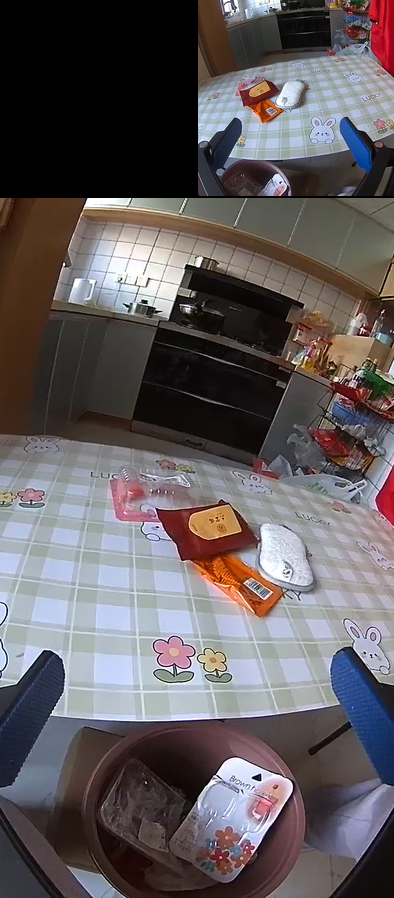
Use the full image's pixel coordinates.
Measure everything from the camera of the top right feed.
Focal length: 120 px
How long is it, the dark red packet near <259, 93>?
Probably 14.8 cm.
Which one is closer to the lens, the table near <360, 106> or the dark red packet near <259, 93>, in this image?
The nearer one is the table.
I'm trying to figure out if the pink pack near <247, 82> or the orange wrapper near <267, 110> is closer to the camera. Which?
The orange wrapper, by the look of it.
I want to know how far the pink pack near <247, 82> is from the dark red packet near <259, 93>.
Around 13.0 cm, point to point.
